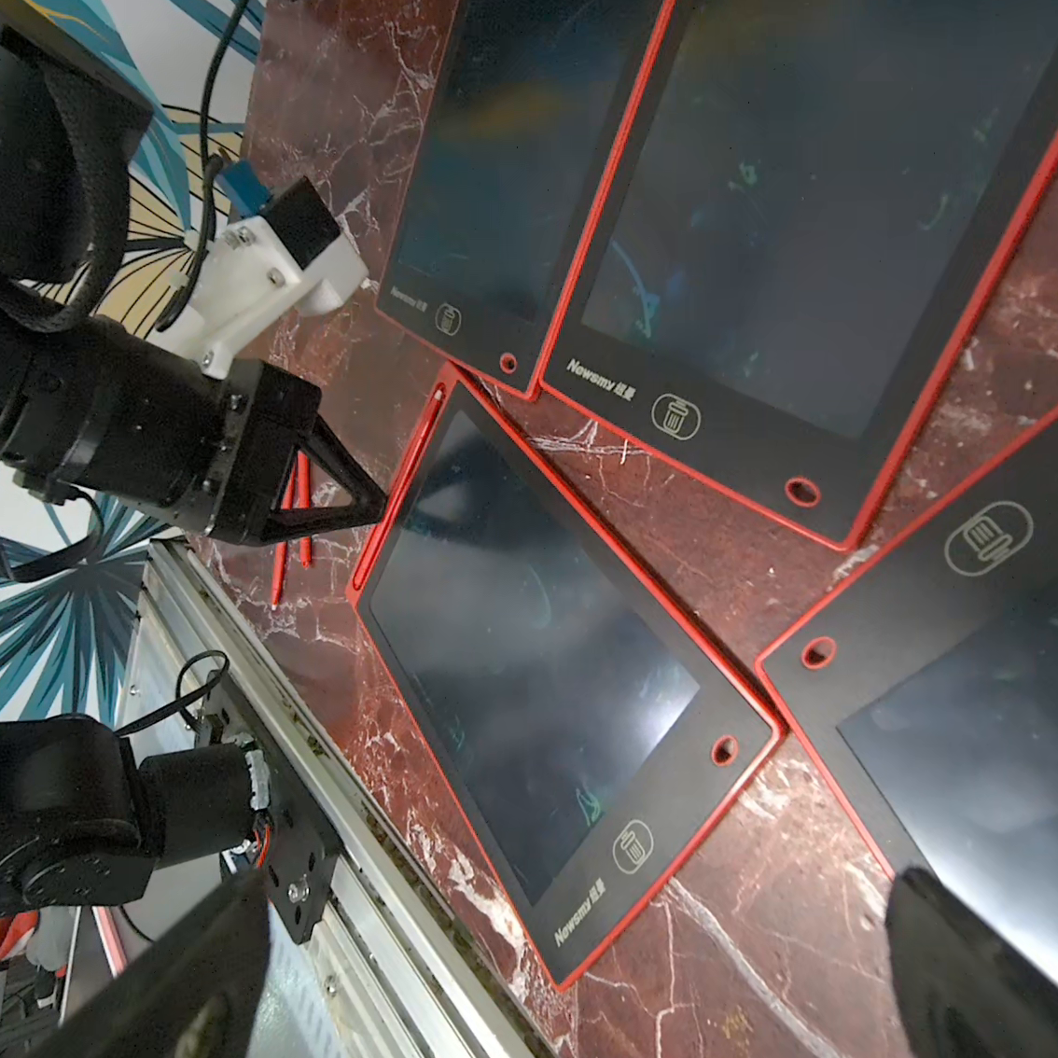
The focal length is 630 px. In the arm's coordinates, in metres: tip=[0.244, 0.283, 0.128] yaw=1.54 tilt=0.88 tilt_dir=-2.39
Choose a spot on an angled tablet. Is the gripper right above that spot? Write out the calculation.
Angled tablet: pixel (598, 731)
Going straight down, the gripper lands at: (832, 769)
Error right in the image ~ -0.087 m
Error up in the image ~ -0.001 m
Image right, in the arm's axes = (cos(yaw), sin(yaw)) = (cos(1.54), sin(1.54)) = (0.031, 1.000)
Image up, in the arm's axes = (-sin(yaw), cos(yaw)) = (-1.000, 0.031)
Move = error right * image right + error up * image up = -0.087 * (0.031, 1.000) + (-0.001) * (-1.000, 0.031) = (-0.002, -0.087) m
New position = tip + move = (0.244, 0.283) + (-0.002, -0.087) = (0.242, 0.196) m
Length of the move = sqrt((-0.002)**2 + (-0.087)**2) = 0.087 m
Lined up (within 0.02 m)? 0.087 >= 0.02, so no
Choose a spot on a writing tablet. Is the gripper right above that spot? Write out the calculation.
Writing tablet: pixel (853, 129)
Going straight down, the gripper lands at: (832, 769)
Error right in the image ~ 0.015 m
Error up in the image ~ 0.175 m
Image right, in the arm's axes = (cos(yaw), sin(yaw)) = (cos(1.54), sin(1.54)) = (0.031, 1.000)
Image up, in the arm's axes = (-sin(yaw), cos(yaw)) = (-1.000, 0.031)
Move = error right * image right + error up * image up = 0.015 * (0.031, 1.000) + 0.175 * (-1.000, 0.031) = (-0.175, 0.020) m
New position = tip + move = (0.244, 0.283) + (-0.175, 0.020) = (0.069, 0.303) m
Length of the move = sqrt((-0.175)**2 + 0.020**2) = 0.176 m
Lined up (within 0.02 m)? 0.176 >= 0.02, so no
